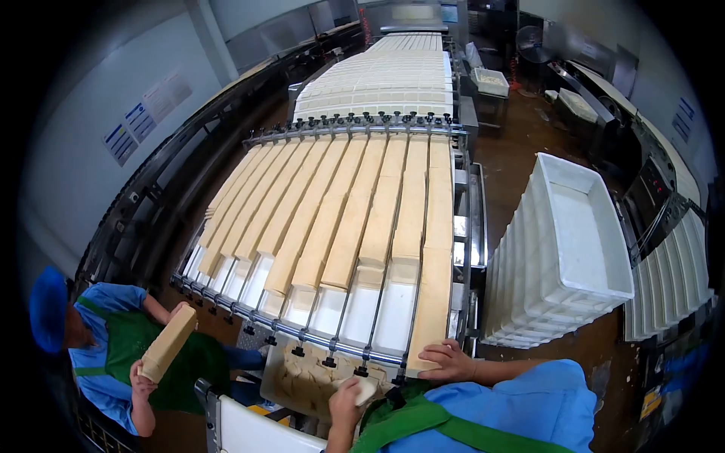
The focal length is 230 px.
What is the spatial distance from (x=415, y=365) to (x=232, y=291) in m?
0.680

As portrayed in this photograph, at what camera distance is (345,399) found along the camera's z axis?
384 mm

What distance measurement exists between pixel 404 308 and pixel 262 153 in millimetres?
1045

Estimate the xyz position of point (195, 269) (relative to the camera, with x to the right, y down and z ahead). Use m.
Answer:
(-0.765, 0.145, 0.796)

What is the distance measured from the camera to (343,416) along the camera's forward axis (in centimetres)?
37.1

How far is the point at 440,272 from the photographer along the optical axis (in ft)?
1.901

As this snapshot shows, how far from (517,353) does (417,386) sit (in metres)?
1.458

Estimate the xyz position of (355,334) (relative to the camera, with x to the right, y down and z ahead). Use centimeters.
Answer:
(-4.0, 26.2, 58.0)

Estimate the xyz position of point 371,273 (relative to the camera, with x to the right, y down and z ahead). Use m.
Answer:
(0.003, 0.103, 0.644)

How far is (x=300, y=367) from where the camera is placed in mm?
1002

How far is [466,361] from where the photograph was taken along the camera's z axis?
1.353 ft

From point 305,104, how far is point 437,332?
5.516 ft

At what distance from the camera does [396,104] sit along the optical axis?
1.277 m

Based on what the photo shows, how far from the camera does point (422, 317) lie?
1.701 ft

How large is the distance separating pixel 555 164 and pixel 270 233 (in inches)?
47.76

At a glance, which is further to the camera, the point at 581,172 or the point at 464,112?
the point at 464,112

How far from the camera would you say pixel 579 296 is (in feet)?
1.651

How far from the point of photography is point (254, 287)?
72.0 centimetres

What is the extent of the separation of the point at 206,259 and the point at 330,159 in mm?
672
